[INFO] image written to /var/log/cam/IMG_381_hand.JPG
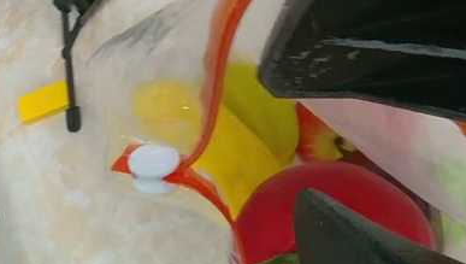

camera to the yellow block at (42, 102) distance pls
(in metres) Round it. 0.45 meters
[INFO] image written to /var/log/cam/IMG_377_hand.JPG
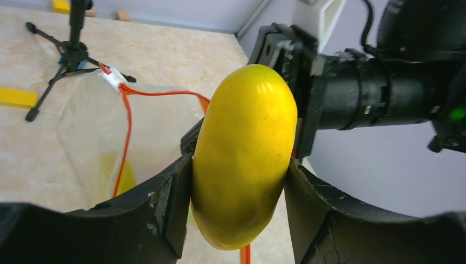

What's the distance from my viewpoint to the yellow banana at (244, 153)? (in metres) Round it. 0.11 meters
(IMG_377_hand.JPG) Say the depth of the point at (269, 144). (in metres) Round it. 0.11 meters
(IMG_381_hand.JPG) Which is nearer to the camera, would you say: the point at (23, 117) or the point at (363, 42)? The point at (363, 42)
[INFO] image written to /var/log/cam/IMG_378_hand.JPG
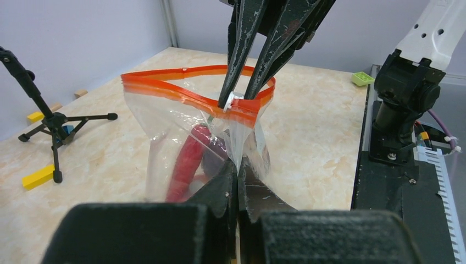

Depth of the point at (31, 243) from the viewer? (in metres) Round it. 0.33 meters
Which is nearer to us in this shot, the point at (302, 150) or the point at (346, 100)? The point at (302, 150)
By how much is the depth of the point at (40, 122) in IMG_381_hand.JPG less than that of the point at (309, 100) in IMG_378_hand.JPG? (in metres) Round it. 0.13 meters
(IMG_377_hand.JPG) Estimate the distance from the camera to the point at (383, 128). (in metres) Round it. 0.63 meters
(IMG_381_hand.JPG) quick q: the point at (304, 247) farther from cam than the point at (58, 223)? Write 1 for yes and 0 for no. 0
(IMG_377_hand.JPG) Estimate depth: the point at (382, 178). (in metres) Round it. 0.66 meters
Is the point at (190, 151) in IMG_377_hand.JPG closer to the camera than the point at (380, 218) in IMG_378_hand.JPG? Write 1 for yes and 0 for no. 0
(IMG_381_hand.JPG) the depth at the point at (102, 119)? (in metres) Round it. 0.44 meters
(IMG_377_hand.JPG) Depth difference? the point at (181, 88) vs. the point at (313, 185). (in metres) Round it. 0.48 meters
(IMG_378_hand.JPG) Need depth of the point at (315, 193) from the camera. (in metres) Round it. 0.38 meters
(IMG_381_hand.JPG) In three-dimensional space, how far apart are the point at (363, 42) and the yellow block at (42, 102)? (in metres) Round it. 0.38 meters
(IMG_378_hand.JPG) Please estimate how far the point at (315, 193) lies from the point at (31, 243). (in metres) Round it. 0.42 meters
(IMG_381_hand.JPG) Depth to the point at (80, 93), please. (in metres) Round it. 0.46 meters
